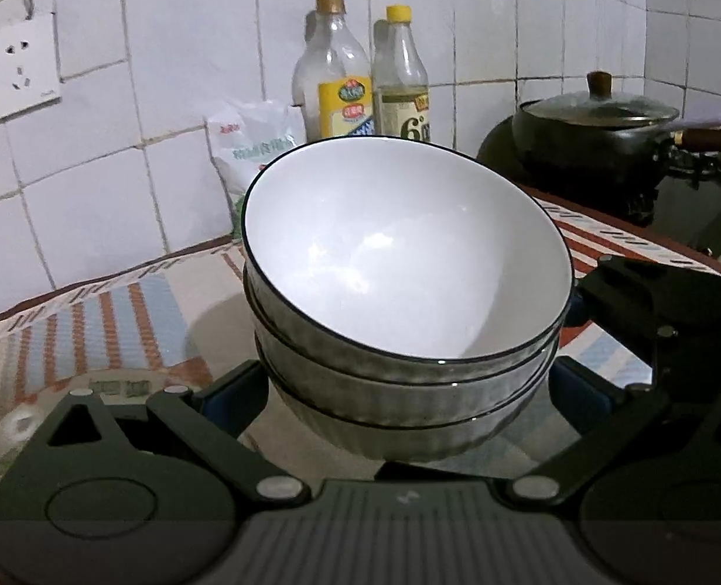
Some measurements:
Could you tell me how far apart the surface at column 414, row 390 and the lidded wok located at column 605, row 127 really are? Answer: 514 mm
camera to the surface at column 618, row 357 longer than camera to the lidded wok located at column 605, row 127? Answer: nope
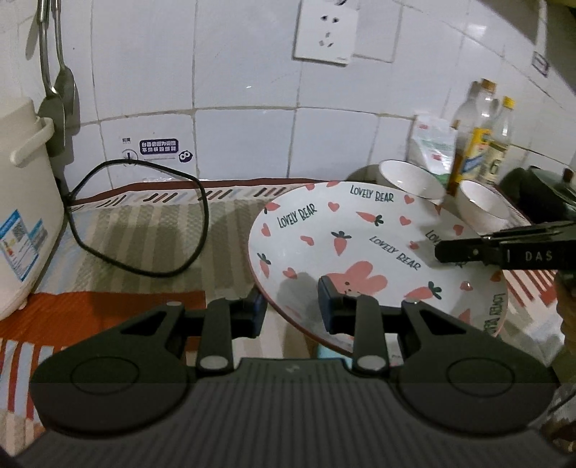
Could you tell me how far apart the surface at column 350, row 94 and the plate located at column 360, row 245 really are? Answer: 275 mm
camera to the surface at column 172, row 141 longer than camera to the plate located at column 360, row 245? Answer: yep
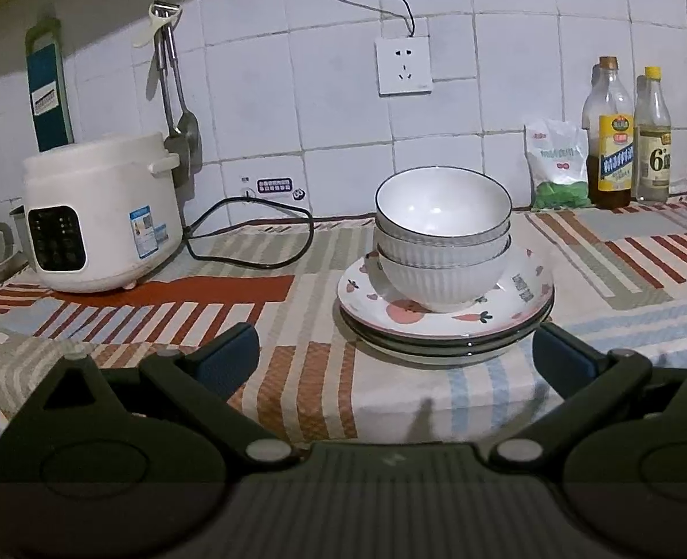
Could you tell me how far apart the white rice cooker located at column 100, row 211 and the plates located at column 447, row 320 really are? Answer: 440 mm
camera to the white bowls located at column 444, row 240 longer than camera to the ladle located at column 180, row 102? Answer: nope
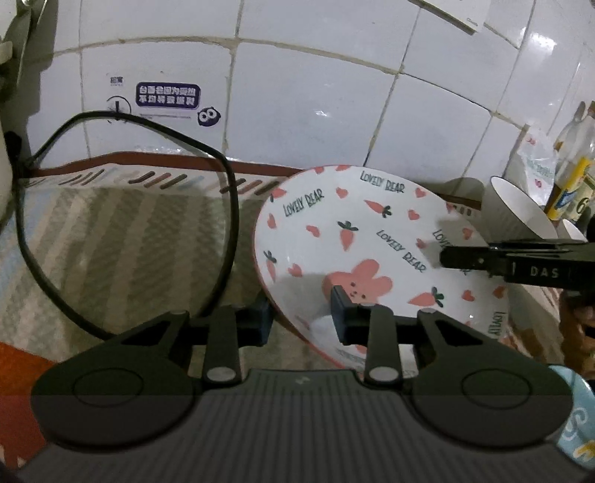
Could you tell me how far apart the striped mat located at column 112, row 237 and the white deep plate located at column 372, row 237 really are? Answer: 202 mm
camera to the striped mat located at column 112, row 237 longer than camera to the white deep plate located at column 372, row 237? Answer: nope
